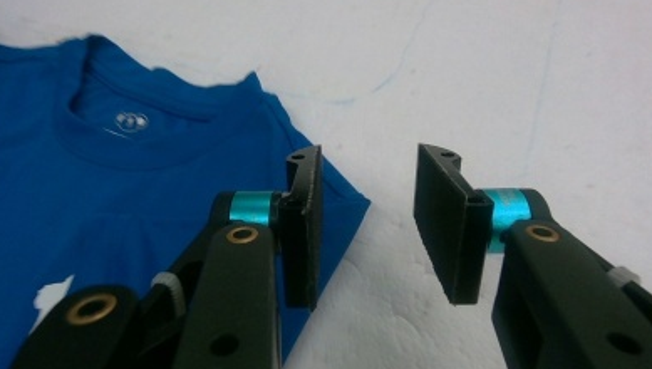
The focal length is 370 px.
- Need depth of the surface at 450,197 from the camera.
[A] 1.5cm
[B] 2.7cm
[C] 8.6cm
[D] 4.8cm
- C
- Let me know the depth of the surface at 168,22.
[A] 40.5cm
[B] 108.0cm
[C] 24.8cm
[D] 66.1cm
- C
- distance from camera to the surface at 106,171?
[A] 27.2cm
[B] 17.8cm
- B
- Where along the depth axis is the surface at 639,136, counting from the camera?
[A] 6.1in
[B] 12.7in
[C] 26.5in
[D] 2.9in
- A
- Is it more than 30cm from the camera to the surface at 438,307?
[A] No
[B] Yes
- A
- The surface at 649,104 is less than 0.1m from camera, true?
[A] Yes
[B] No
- B
